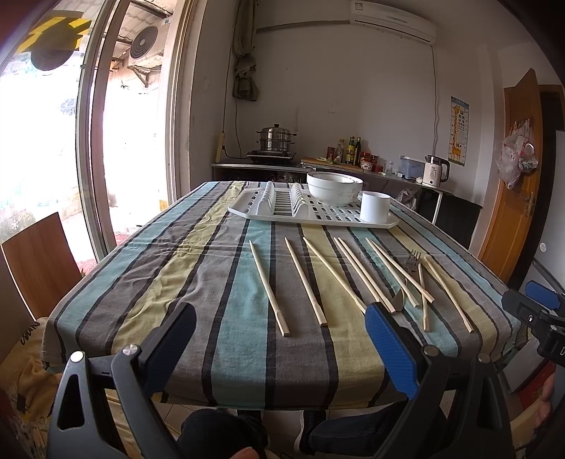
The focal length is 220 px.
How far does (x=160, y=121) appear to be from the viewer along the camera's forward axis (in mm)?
1088

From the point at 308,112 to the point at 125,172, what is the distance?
232.7cm

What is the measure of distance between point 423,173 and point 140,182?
300.8 cm

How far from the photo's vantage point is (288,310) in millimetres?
217

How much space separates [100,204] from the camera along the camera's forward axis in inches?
28.29

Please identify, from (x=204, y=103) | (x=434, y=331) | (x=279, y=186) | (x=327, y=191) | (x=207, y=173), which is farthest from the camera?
(x=207, y=173)

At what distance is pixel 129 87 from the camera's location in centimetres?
168.0

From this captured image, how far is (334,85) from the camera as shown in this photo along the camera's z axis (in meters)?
1.49

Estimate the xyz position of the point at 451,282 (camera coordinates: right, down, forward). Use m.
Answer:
(0.284, 0.065, 0.271)

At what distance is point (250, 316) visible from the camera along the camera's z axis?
0.20 m

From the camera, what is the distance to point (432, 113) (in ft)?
4.45

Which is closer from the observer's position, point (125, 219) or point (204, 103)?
point (204, 103)

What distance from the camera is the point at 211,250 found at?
318mm

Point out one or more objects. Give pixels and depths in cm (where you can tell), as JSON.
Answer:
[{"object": "striped tablecloth", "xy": [170, 268], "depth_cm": 26.5}, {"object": "white dish rack", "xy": [311, 214]}, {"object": "white cup", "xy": [375, 207], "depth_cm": 43.7}]

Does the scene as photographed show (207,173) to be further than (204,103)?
Yes

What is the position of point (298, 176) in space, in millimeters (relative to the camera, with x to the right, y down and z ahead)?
(139, -478, 1503)

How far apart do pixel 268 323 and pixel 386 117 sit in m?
1.99

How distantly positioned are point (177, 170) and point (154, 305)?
1.28m
